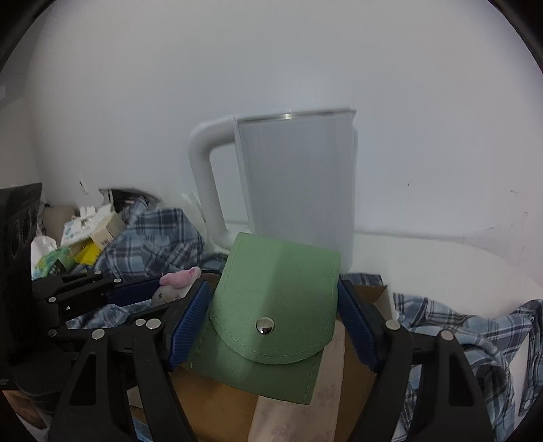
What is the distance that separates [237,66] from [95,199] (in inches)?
32.52

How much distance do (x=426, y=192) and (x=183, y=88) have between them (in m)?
0.455

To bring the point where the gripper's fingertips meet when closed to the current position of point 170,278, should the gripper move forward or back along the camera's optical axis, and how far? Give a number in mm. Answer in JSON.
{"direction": "forward", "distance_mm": 22}

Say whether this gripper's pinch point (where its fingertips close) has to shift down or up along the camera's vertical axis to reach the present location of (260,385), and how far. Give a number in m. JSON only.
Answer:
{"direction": "down", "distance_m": 0.043}

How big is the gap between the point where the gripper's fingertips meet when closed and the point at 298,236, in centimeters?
11.2

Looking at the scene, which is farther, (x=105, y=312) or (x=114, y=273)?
(x=114, y=273)

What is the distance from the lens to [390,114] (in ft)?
0.742

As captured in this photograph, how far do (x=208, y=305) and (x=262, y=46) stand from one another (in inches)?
12.98

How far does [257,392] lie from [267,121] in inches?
7.78

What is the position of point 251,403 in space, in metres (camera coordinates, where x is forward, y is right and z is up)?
(0.143, -0.018, -0.161)

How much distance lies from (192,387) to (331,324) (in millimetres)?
169

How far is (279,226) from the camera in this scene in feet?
0.767

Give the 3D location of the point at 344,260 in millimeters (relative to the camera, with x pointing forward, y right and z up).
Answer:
(266, 98, -44)

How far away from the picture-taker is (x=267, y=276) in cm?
11.9

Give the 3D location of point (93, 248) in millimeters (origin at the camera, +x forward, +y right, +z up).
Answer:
(363, -419, -48)

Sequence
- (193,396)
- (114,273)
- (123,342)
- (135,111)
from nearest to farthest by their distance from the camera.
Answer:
(123,342) → (193,396) → (114,273) → (135,111)

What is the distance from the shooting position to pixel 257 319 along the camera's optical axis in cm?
10.4

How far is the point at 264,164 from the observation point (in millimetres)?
198

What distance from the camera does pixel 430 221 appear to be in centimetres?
28.7

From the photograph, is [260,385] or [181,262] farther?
[181,262]

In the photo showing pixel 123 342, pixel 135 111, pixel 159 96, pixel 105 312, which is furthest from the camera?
pixel 135 111

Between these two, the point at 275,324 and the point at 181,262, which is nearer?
the point at 275,324

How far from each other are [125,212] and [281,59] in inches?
17.06

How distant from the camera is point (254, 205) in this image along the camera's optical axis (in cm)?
24.2

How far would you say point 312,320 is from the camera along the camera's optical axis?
0.338 feet

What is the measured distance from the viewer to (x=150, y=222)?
1.064 feet

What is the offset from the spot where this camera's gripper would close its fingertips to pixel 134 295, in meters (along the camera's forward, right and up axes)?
(0.007, -0.110, -0.017)
